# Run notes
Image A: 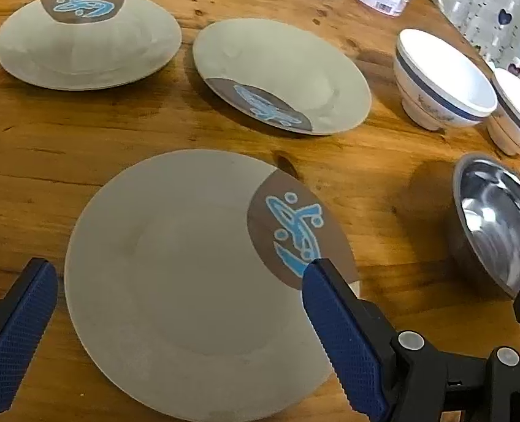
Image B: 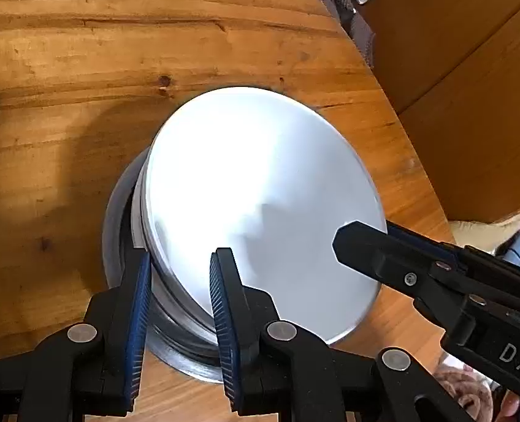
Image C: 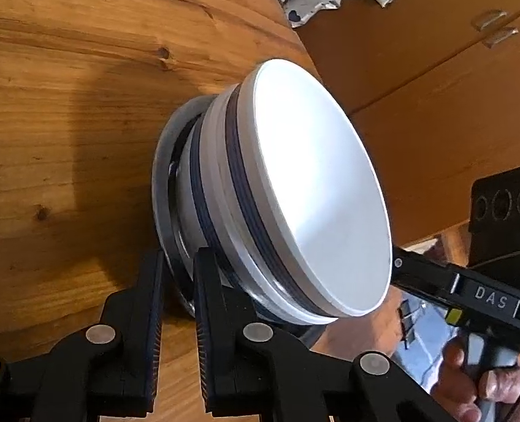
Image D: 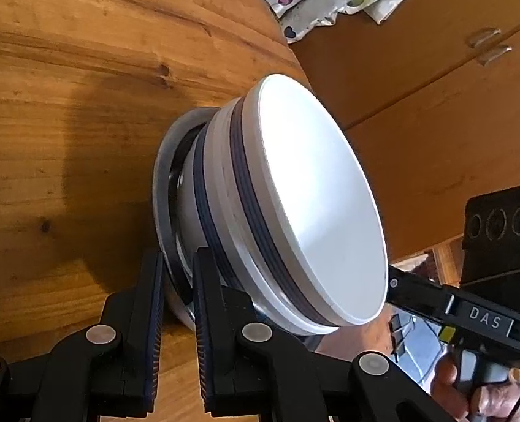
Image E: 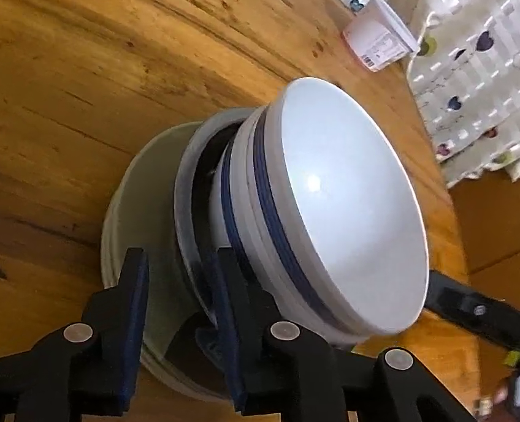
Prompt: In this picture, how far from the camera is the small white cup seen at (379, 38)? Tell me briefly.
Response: Looks like 51.3cm.

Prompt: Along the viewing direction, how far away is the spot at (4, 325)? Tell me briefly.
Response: Depth: 12.5cm.

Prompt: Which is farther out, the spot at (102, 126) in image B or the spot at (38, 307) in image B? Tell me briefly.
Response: The spot at (102, 126) in image B, I'd say.

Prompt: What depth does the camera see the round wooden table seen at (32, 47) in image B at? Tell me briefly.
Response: Maybe 19.6cm.

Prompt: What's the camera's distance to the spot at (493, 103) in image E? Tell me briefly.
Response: Roughly 95.2cm.

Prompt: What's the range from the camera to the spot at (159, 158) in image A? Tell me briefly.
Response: It's about 20.6cm away.

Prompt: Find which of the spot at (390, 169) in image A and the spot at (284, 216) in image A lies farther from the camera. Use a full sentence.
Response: The more distant is the spot at (390, 169) in image A.

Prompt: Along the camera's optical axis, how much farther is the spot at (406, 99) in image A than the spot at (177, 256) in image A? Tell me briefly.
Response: Around 12.2cm deeper.

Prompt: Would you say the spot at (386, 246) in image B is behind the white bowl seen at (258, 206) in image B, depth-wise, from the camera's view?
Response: nope

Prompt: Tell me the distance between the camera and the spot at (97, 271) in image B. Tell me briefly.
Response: Looks like 17.8cm.

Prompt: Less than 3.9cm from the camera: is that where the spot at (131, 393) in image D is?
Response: nope

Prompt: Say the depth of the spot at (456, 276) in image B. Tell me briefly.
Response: It's 12.2cm away.

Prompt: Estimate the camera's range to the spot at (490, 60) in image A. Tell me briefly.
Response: It's about 91.9cm away.

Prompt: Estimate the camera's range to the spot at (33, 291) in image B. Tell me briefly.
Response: Maybe 15.7cm.

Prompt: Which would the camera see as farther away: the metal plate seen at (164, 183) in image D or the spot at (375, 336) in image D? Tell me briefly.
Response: That would be the spot at (375, 336) in image D.

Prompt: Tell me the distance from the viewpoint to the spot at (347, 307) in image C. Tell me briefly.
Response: It's about 13.1cm away.

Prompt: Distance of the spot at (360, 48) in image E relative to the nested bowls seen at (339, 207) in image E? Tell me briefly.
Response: Somewhere around 45.6cm.

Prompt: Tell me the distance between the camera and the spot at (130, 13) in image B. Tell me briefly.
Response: The depth is 24.9cm.

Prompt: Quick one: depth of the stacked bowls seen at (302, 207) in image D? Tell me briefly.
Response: Approximately 12.1cm.

